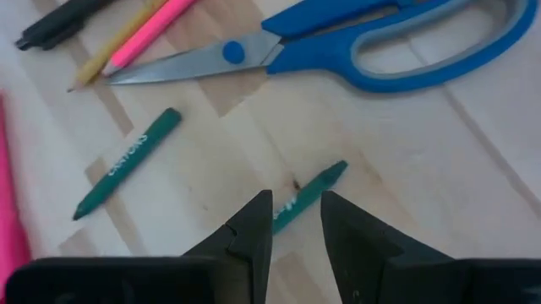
Q: How far are the tips of the gripper jaws from the pink pencil near <150, 32>?
A: 4.5 in.
Q: how far is the green crayon near <308, 196> off the gripper centerline, left or right?
A: Close to 0.3 in to the right.
Q: Does the TCP fall short of the blue-handled scissors near <372, 38> after 0.44 in along its heading? Write 1 for yes and 0 for no.
A: 1
